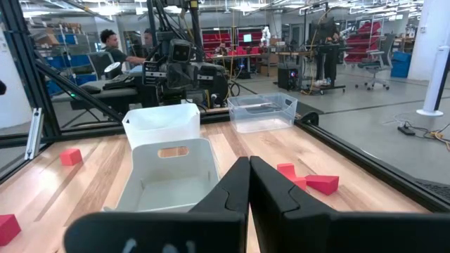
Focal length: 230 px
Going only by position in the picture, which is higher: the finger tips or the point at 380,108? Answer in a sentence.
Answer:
In the picture, the point at 380,108 appears higher than the finger tips.
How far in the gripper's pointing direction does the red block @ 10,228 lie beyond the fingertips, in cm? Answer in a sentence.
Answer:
Counting only the direction the gripper points, the red block @ 10,228 is ahead of the jaw tips by 15.3 centimetres.
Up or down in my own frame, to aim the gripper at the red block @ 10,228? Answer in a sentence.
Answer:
In the end effector's frame, the vertical direction toward the red block @ 10,228 is down.
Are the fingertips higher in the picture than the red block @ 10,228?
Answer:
Yes.
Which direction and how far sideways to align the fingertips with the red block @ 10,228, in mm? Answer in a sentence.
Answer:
The lateral offset of the red block @ 10,228 from the gripper fingertips is 320 millimetres to the left.
